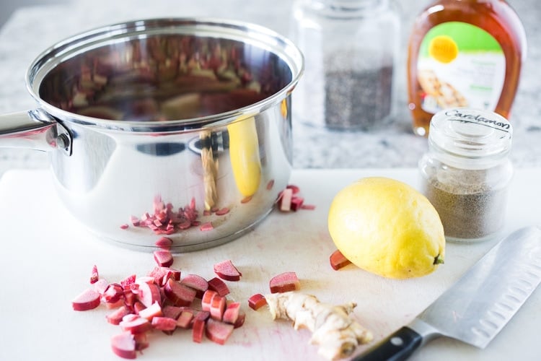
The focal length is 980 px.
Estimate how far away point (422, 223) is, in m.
0.606
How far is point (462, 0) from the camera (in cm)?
76.5
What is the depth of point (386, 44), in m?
0.836
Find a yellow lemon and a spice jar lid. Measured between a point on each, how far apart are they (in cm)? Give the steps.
Yellow lemon: pixel (387, 229), depth ≈ 60.4 cm
Spice jar lid: pixel (470, 136), depth ≈ 64.4 cm
Offset in the image plane ≈ 8.4 cm
Depth offset = 64.4 − 60.4 = 4.0 cm
Straight-line distance = √(offset in the image plane² + depth offset²) = √(8.4² + 4.0²) = 9.3 cm
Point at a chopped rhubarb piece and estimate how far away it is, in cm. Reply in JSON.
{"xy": [179, 293], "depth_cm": 61.5}
